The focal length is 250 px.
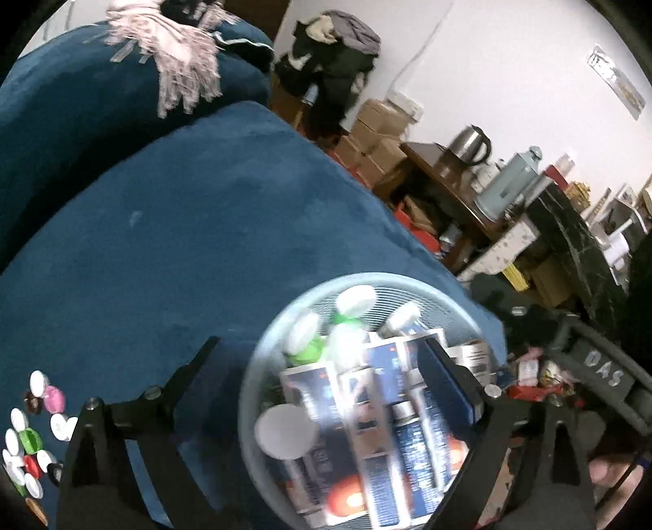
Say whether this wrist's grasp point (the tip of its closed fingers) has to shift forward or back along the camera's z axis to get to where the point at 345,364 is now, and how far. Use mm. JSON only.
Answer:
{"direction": "forward", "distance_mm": 47}

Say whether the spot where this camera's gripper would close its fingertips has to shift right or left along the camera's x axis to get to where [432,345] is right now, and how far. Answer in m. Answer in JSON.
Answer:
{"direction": "right", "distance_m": 0.048}

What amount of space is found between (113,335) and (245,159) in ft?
1.130

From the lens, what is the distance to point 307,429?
5.30 inches

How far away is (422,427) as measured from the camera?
0.467 feet

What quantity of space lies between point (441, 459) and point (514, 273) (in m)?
0.897

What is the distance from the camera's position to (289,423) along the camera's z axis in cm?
13.5

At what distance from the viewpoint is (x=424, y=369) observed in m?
0.100

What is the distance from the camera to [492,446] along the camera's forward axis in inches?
1.64

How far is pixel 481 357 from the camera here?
179mm

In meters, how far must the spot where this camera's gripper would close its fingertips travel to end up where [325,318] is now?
0.092

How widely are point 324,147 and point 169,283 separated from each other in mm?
1447

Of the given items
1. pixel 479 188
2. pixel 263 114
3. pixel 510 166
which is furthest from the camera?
pixel 479 188

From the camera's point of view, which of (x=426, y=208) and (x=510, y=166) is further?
(x=426, y=208)

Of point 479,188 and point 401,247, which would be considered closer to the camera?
point 401,247

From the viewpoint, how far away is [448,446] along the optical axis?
0.429 feet

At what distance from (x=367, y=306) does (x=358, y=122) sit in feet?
4.427

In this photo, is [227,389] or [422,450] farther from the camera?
[227,389]

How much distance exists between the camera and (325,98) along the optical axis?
1149 mm

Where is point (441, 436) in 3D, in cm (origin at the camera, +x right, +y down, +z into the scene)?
(8.3, 11.6, 13.5)

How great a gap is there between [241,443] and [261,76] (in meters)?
0.789

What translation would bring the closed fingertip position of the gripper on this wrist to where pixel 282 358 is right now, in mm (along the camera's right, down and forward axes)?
(-31, 29, 44)

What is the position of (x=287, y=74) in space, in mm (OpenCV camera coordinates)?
(-203, -1089, 1058)

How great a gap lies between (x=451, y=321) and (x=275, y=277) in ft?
0.667

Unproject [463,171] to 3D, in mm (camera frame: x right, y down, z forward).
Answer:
(683, -491, 1026)

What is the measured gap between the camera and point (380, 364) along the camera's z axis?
0.623 ft

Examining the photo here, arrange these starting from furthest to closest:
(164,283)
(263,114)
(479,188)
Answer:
1. (479,188)
2. (263,114)
3. (164,283)
